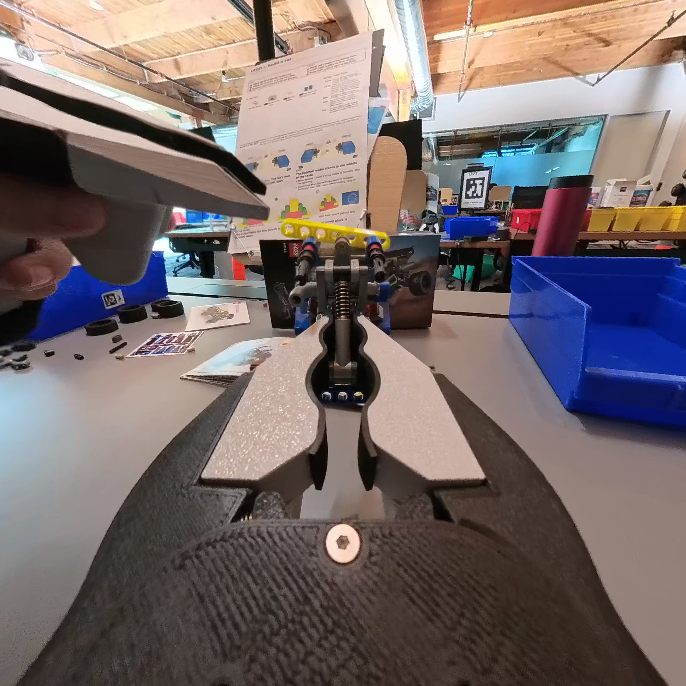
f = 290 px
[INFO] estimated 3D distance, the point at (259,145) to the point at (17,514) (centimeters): 65
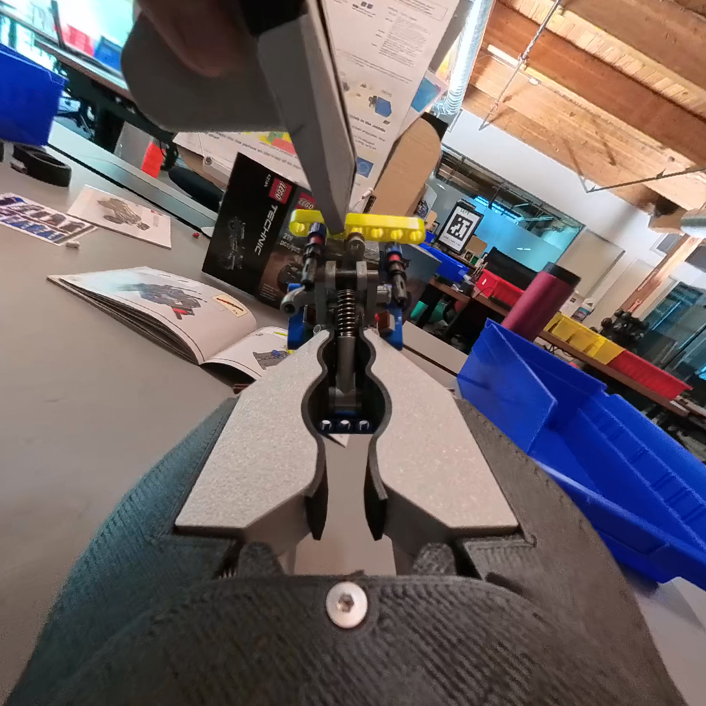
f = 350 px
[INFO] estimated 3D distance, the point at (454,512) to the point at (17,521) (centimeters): 17
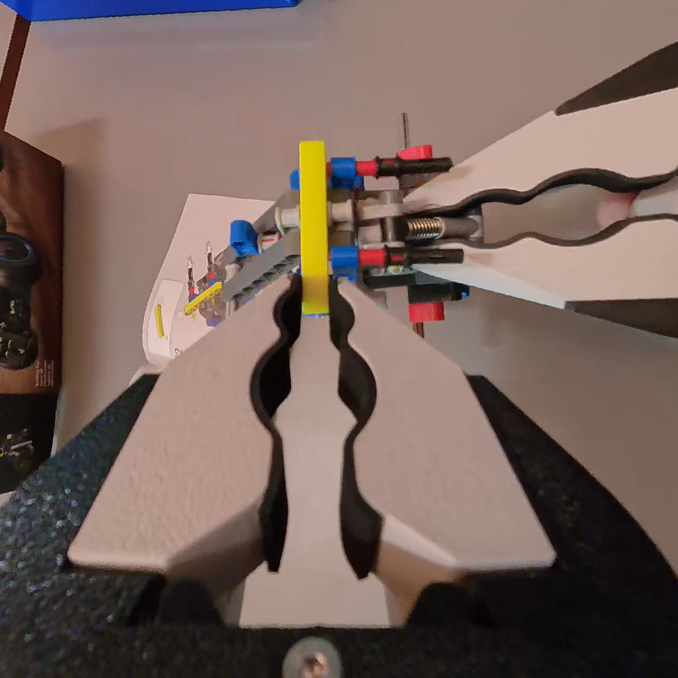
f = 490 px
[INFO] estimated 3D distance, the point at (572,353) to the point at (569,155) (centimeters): 14
